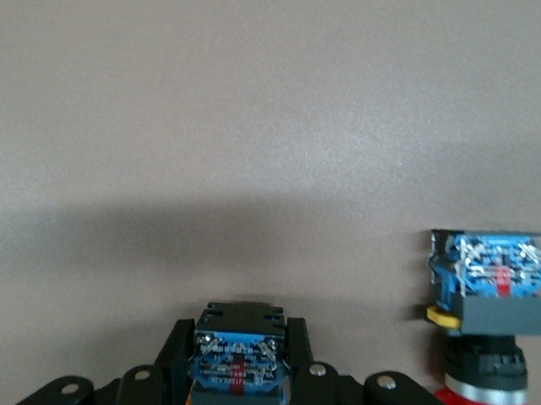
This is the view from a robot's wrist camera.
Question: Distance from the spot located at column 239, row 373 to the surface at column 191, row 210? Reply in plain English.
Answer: The segment joining the surface at column 191, row 210 and the spot located at column 239, row 373 has a length of 7.2 cm.

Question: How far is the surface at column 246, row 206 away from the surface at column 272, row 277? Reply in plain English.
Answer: Straight-line distance, the surface at column 246, row 206 to the surface at column 272, row 277: 3.4 cm.

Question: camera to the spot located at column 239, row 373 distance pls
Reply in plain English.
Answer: The spot located at column 239, row 373 is at a depth of 14.3 cm.

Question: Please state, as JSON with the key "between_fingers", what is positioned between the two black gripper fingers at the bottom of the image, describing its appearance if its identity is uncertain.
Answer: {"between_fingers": "a boxy component with a black top and a blue, patterned face bearing a red stripe"}

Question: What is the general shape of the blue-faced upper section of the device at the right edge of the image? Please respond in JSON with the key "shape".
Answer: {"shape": "rectangular box"}

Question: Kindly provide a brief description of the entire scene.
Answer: The photograph shows a largely empty, plain grey surface with soft shadows across it. Black mechanical parts with visible fasteners flank a boxy, blue-faced component at the bottom. A second device with a blue face, a yellow tab and a black lower section with a silver ring is partly visible at the right edge.

